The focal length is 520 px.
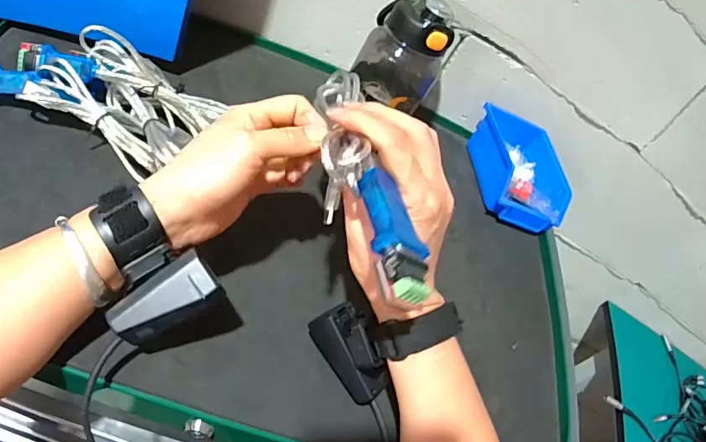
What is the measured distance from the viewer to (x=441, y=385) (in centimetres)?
33.3

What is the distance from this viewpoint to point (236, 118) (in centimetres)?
31.6

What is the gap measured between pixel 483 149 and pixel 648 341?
580 millimetres

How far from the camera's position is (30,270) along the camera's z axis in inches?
9.90

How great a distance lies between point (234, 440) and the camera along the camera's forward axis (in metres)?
0.345

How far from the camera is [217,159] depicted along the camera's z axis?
299 mm

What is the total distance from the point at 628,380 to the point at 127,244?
84.5 centimetres

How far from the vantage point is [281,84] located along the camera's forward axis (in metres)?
0.588

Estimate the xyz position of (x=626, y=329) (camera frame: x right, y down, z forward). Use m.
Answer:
(0.525, 0.171, 0.866)

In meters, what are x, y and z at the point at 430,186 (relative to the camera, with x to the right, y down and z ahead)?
(0.047, -0.022, 0.316)

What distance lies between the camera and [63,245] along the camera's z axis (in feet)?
0.878

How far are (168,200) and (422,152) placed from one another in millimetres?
157

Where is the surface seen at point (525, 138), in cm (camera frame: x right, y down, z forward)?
(23.5, -11.6, 66.8)

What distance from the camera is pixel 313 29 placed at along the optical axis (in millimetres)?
610

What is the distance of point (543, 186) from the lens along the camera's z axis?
25.04 inches
